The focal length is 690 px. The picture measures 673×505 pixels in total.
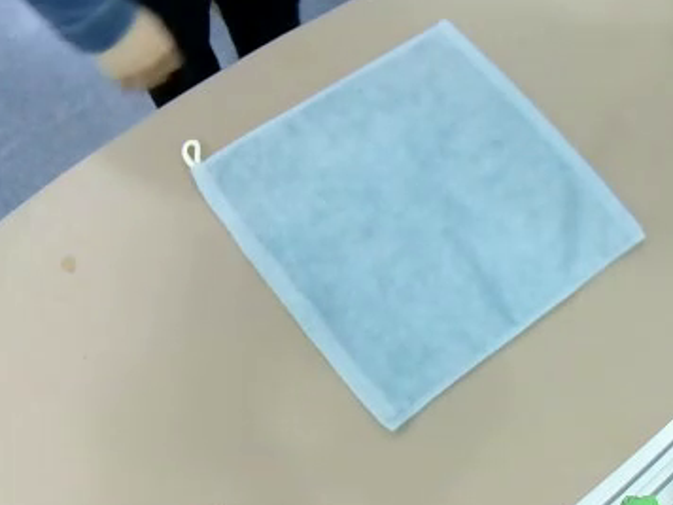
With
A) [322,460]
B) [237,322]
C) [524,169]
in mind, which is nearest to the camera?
[322,460]

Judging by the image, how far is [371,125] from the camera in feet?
2.421

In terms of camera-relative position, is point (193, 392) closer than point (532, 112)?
Yes

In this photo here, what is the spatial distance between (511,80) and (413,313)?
0.302m

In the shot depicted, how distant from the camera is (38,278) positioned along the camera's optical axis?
693 millimetres

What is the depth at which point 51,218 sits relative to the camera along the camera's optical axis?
718mm

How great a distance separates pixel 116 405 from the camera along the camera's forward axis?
639 millimetres

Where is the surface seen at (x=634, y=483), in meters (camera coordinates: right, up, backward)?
(0.345, -0.266, -0.715)

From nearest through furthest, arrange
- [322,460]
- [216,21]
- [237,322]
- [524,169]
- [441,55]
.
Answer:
[322,460] → [237,322] → [524,169] → [441,55] → [216,21]

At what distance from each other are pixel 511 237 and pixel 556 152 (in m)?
0.118

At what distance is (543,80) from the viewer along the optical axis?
2.475 feet

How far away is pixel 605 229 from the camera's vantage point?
2.243ft

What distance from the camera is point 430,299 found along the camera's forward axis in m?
0.663

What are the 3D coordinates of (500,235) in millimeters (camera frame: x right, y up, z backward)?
(165, 19, -686)

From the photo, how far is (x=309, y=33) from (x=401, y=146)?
0.191m

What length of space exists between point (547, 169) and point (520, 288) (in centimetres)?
14.2

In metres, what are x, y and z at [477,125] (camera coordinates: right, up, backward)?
(0.151, 0.140, -0.733)

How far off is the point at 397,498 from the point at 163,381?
251mm

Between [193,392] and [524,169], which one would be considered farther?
[524,169]

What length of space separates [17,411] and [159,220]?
0.809ft

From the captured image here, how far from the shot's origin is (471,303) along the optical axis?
0.660 meters

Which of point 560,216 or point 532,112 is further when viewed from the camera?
point 532,112

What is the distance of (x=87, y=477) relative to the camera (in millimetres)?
615
